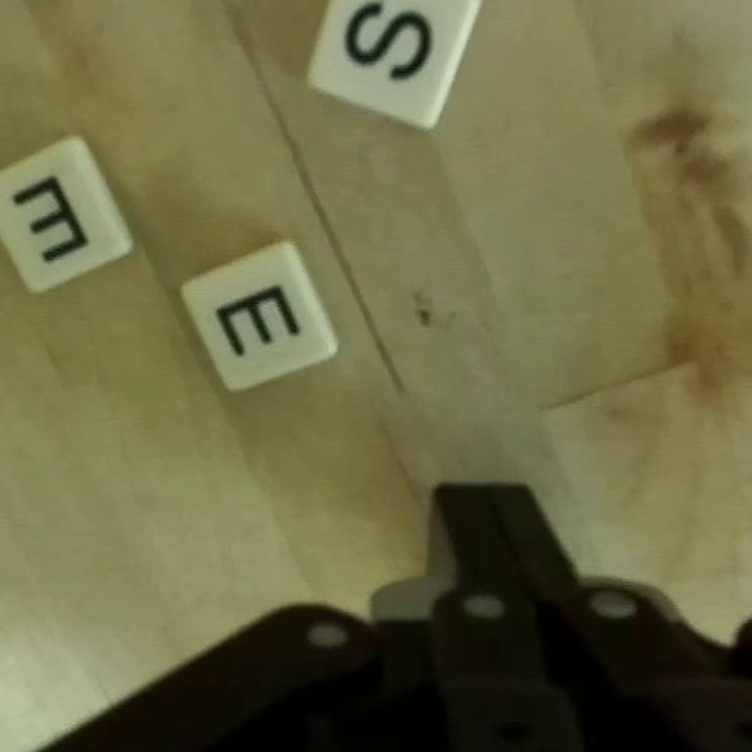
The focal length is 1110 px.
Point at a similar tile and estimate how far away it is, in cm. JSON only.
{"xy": [55, 216], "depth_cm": 16.8}
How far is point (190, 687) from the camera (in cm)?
11.0
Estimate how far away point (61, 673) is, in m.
0.209
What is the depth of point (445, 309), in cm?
16.5
